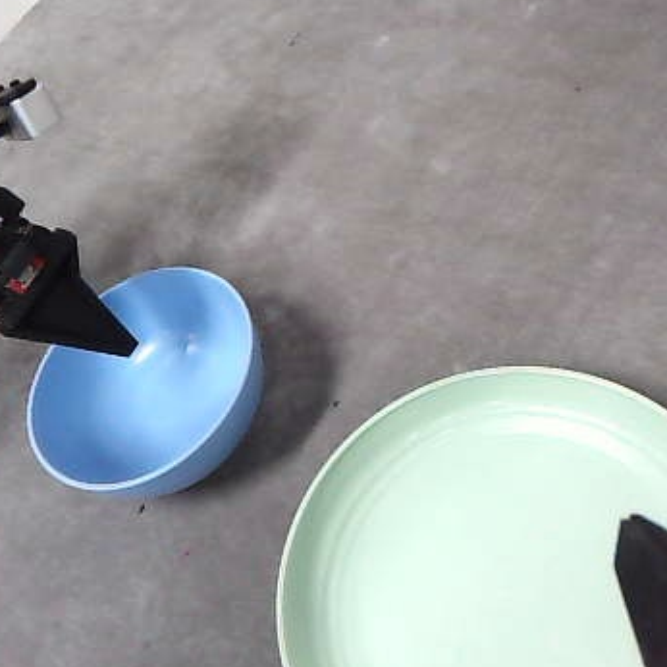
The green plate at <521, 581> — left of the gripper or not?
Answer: No.
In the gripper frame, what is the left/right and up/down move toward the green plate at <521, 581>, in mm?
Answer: It's 96 millimeters to the right and 161 millimeters down in the gripper's frame.
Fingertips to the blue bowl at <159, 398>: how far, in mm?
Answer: Around 382 millimeters to the blue bowl at <159, 398>.
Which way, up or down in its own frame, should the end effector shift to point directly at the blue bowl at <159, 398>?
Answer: To aim directly at the blue bowl at <159, 398>, the end effector must shift, in its own frame, down.
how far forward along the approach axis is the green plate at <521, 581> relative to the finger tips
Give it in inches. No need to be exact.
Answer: 8 inches ahead.
